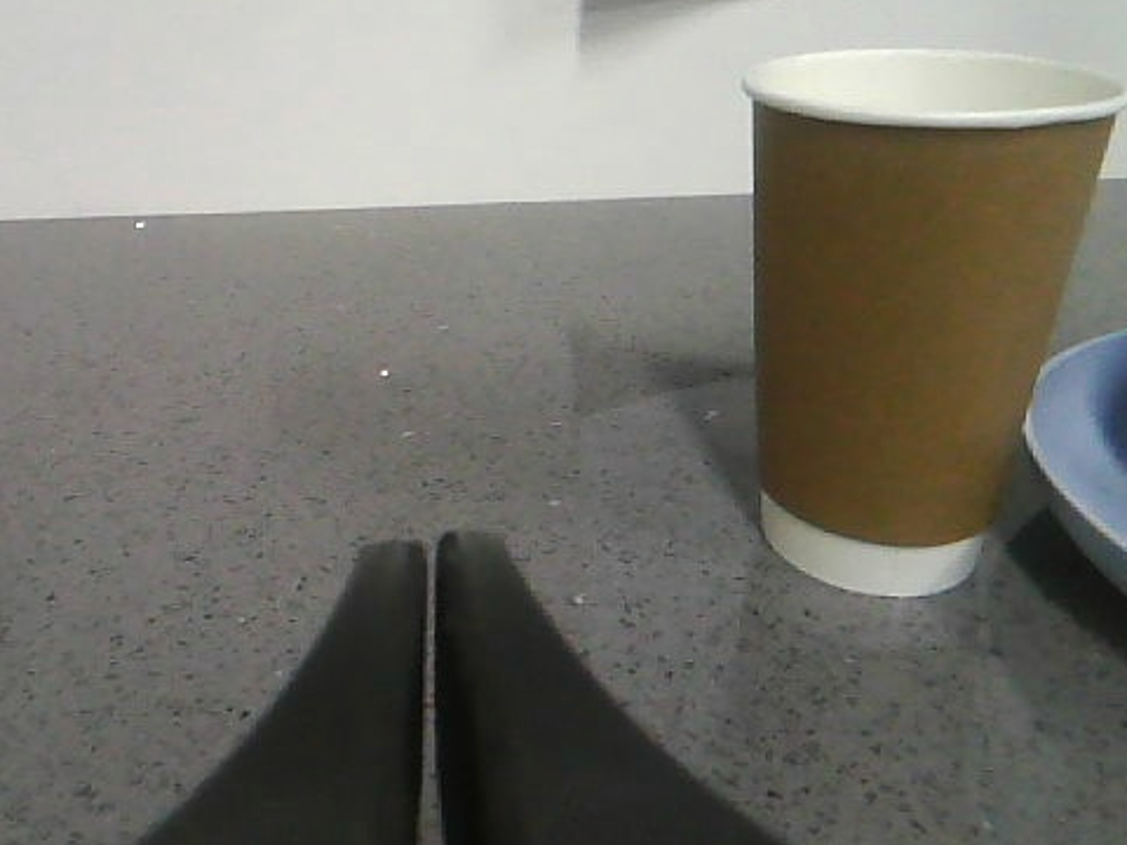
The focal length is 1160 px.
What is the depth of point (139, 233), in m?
0.600
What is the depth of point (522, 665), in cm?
9.0
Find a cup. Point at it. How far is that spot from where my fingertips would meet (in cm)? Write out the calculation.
Where the fingertips would meet: at (431, 614), depth ≈ 12.0 cm
Cup: at (921, 313), depth ≈ 27.0 cm
Ahead = object depth − fingertip depth = 27.0 − 12.0 = 15.0 cm
Right of the fingertips ≈ 11.3 cm
Down from the fingertips ≈ -3.3 cm
Total distance = √(ahead² + right² + down²) = √(15.0² + 11.3² + (-3.3)²) = 19.1 cm
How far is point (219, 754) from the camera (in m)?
0.236
